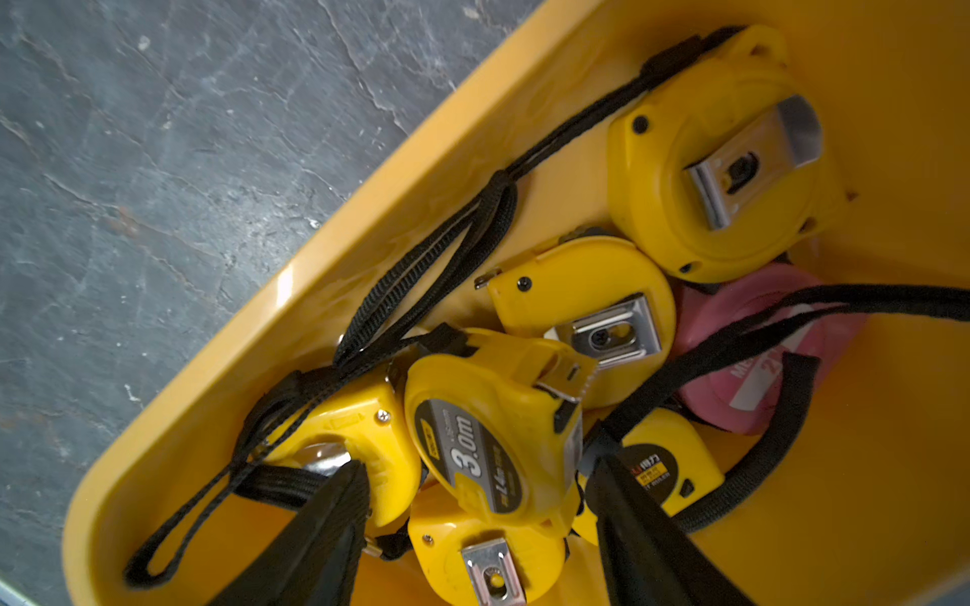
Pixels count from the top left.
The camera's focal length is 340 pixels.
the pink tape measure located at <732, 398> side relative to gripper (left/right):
right
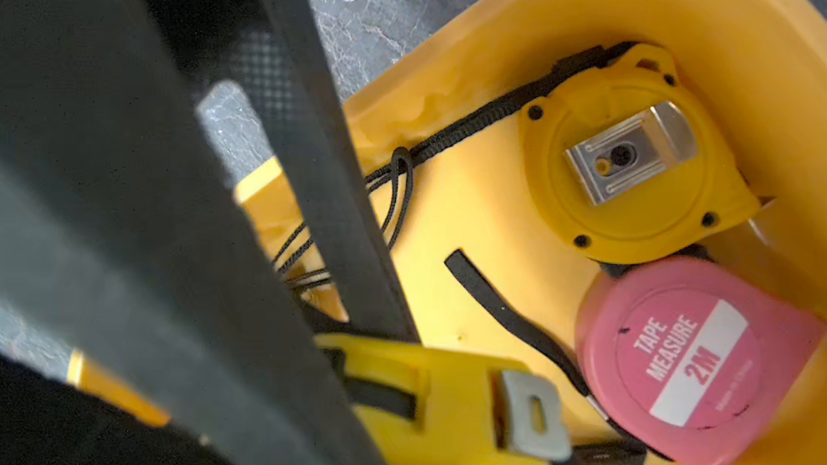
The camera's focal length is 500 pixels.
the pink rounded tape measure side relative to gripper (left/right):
right
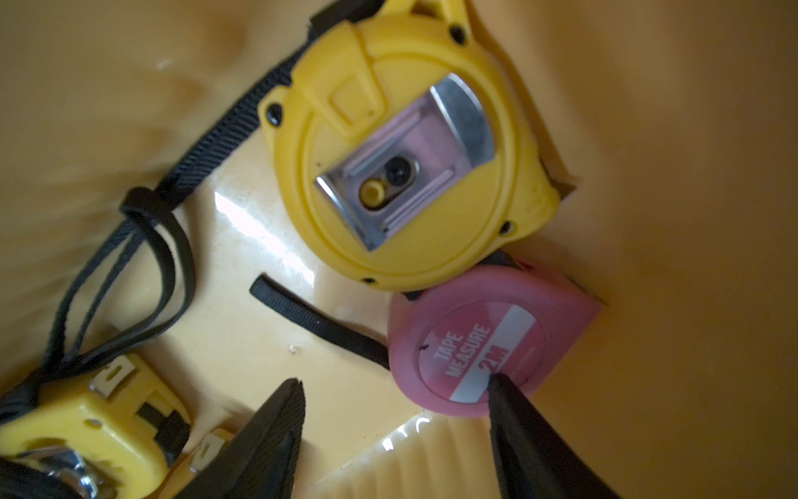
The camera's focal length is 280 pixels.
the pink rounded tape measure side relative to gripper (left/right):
right
